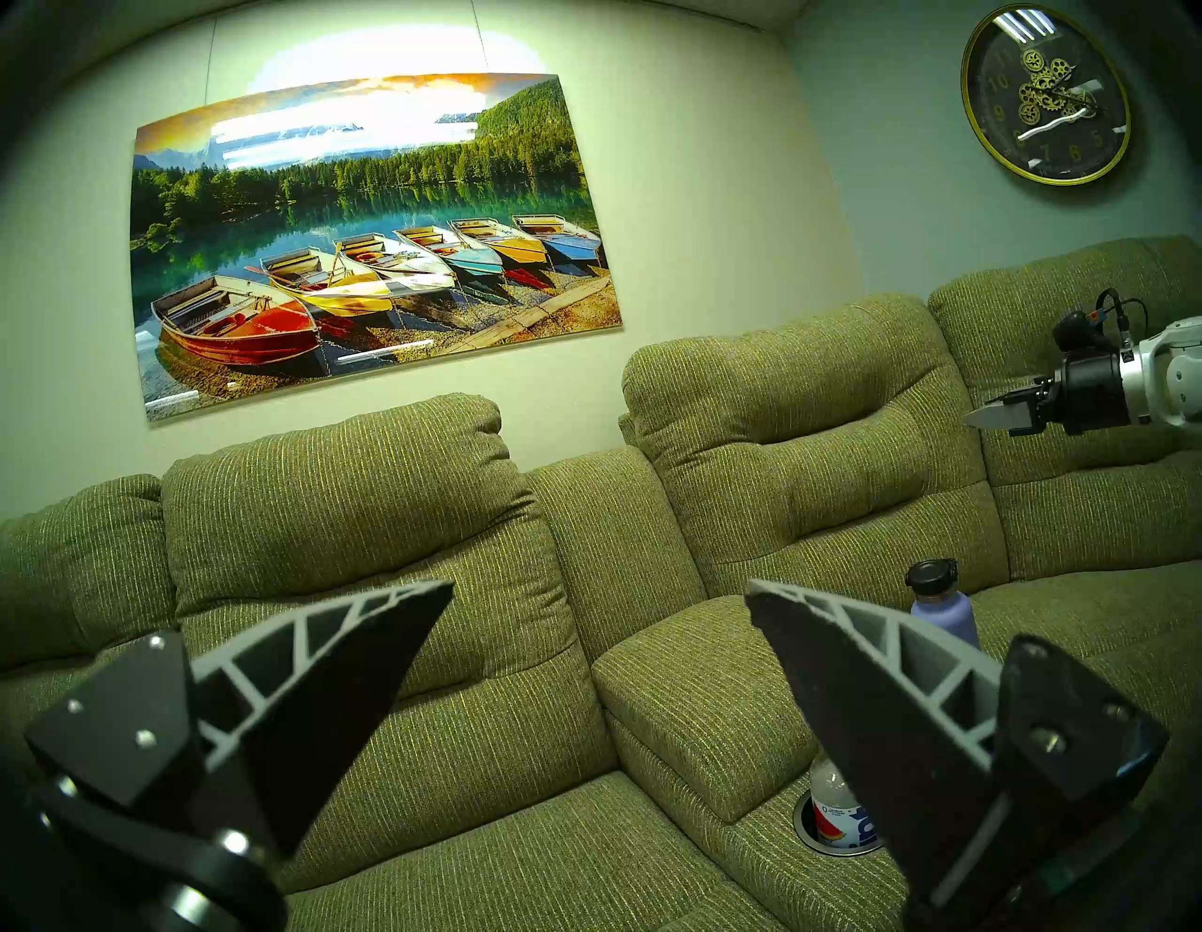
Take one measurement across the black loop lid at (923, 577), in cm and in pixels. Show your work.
Real span ≈ 6.1 cm
Edge pixels: (904, 579), (958, 575)
Span in the image = sqrt((958 - 904)^2 + (579 - 575)^2) = 54 px
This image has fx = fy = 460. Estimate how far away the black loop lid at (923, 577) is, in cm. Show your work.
Distance from the camera = focal length * real span / span in the image = 460 * 6.1 / 54 = 52.0 cm
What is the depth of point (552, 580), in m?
0.75
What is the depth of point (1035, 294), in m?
0.78
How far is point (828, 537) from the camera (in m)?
0.87
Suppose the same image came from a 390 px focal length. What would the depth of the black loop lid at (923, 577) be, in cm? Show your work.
Distance from the camera = focal length * real span / span in the image = 390 * 6.1 / 54 = 44.1 cm
